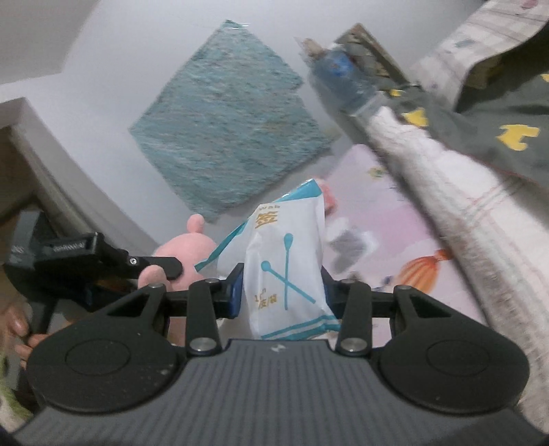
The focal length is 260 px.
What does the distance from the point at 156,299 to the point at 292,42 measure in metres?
1.769

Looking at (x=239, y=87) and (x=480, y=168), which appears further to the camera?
(x=239, y=87)

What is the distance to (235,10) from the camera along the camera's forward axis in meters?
1.290

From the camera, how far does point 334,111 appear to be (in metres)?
1.509

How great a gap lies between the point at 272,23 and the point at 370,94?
31.71 inches

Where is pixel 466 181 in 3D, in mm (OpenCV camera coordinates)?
(218, -48, 238)

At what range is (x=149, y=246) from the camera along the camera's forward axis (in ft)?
6.274

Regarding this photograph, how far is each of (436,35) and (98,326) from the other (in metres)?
2.045

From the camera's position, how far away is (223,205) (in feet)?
6.176

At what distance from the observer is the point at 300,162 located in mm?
1694

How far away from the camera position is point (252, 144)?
66.54 inches

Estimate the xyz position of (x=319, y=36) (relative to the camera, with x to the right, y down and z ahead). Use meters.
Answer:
(0.258, -1.202, 1.329)

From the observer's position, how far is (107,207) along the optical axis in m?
1.752

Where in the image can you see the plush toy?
[182, 256]

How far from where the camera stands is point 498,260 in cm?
16.8

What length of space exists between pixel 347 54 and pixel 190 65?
108.1 cm

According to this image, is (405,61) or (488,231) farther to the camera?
(405,61)

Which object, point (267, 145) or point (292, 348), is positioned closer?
point (292, 348)
